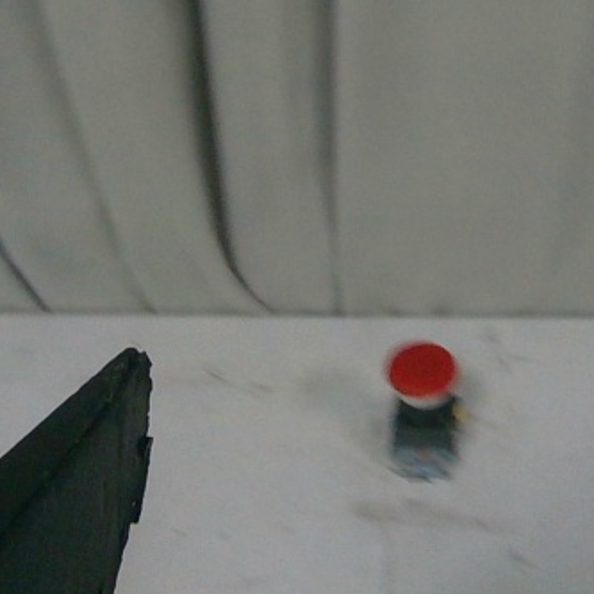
Measured across, the red button at [421, 371] comes to 3.7 cm.
From the viewpoint of this photo, the red button at [421, 371] is 37.1 cm away.
